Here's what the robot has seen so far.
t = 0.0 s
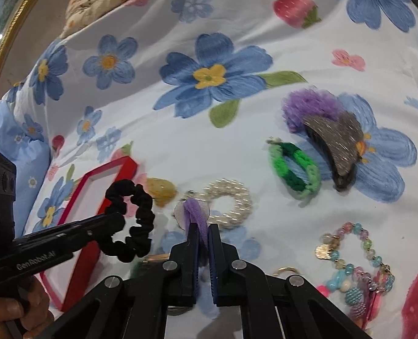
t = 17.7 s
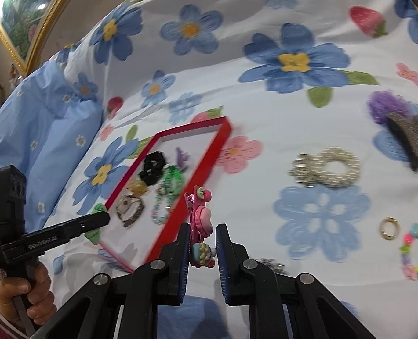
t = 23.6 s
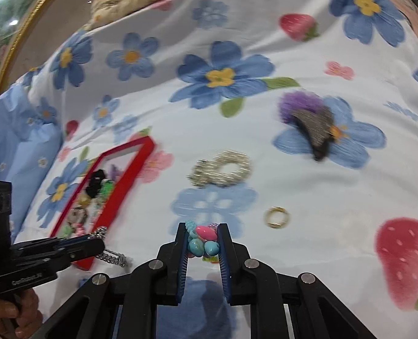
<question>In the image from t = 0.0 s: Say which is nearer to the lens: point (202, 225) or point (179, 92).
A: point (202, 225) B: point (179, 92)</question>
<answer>A</answer>
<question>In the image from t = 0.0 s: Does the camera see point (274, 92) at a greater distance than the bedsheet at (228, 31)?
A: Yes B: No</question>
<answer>B</answer>
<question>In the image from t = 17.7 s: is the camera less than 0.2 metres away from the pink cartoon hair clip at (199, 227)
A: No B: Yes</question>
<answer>B</answer>
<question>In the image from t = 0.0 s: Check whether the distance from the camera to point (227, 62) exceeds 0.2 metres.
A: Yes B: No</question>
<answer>A</answer>
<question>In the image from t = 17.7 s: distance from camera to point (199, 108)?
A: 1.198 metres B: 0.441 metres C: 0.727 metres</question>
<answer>B</answer>
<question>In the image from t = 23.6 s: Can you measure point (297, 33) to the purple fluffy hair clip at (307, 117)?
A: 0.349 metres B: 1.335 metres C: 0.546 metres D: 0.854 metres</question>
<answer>A</answer>
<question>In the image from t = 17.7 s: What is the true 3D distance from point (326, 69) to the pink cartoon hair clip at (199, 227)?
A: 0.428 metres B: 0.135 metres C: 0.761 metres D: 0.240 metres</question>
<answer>A</answer>
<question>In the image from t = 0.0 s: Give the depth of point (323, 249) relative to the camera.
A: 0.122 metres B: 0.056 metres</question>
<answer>A</answer>
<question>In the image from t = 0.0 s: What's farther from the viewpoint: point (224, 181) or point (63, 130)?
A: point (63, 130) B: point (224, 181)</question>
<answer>A</answer>
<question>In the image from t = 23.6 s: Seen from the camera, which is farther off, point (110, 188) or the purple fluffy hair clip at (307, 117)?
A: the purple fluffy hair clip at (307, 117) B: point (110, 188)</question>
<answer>B</answer>
